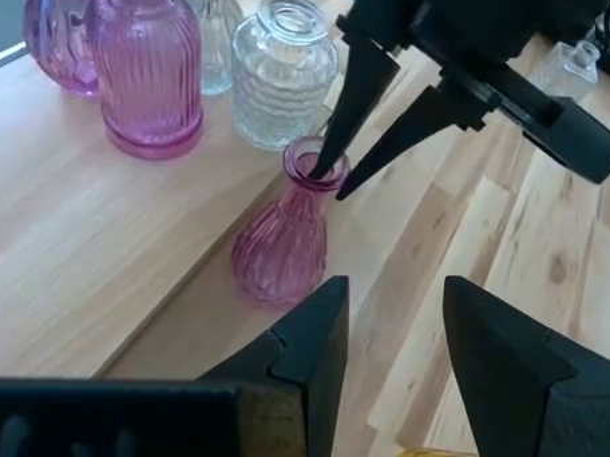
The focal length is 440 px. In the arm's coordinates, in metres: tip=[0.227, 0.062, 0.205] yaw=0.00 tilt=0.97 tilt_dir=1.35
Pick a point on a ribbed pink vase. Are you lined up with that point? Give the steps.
Ribbed pink vase: pixel (141, 20)
Going straight down, the gripper lands at: (280, 425)
Error right in the picture ≈ -0.113 m
Error up in the picture ≈ 0.171 m
Picture right, in the arm's axes = (cos(yaw), sin(yaw)) = (cos(0.00), sin(0.00)) = (1.000, 0.000)
Picture up, in the arm's axes = (-sin(yaw), cos(yaw)) = (0.000, 1.000)
Move = error right * picture right + error up * picture up = -0.113 * (1.000, 0.000) + 0.171 * (0.000, 1.000) = (-0.113, 0.171) m
Goal = tip + move = (0.227, 0.062) + (-0.113, 0.171) = (0.114, 0.233) m
Length of the move = sqrt((-0.113)^2 + 0.171^2) = 0.205 m
Lined up (within 0.02 m)? 0.205 >= 0.02, so no
